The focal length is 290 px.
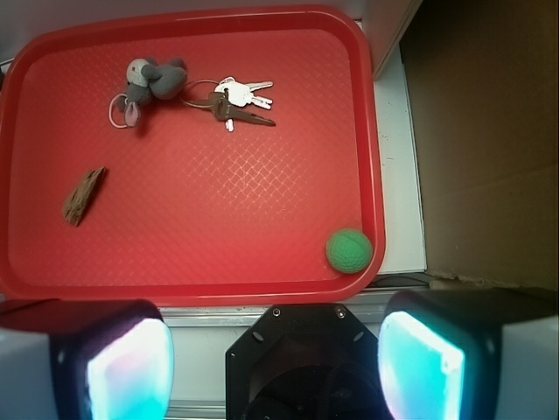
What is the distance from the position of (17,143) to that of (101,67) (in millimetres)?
131

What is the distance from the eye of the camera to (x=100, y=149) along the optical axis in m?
0.30

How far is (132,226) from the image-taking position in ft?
0.97

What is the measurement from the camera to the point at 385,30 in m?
0.24

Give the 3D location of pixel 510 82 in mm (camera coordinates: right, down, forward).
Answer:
(150, -81, 161)

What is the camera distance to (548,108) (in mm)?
136

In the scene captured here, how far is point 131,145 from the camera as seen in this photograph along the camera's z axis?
303 mm

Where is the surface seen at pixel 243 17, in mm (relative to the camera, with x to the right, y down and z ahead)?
(-24, -210, 297)

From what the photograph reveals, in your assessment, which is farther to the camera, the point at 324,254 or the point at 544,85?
the point at 324,254

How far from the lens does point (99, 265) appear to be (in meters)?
0.29

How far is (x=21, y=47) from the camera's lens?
328 millimetres

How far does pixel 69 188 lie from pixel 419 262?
0.37 metres

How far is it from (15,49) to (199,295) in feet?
1.29

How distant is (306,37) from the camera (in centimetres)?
30.4

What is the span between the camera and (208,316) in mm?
284

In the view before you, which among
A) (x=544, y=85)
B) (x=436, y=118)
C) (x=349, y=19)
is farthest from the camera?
(x=349, y=19)

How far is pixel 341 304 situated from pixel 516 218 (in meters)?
0.15

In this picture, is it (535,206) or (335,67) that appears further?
(335,67)

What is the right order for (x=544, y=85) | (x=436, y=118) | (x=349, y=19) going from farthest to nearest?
(x=349, y=19) > (x=436, y=118) > (x=544, y=85)

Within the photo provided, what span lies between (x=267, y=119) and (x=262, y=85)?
0.04 meters

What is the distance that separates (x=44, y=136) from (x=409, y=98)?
404mm

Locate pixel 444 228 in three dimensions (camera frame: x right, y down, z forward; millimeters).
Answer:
(158, 13, 248)

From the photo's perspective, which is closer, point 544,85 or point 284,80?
point 544,85
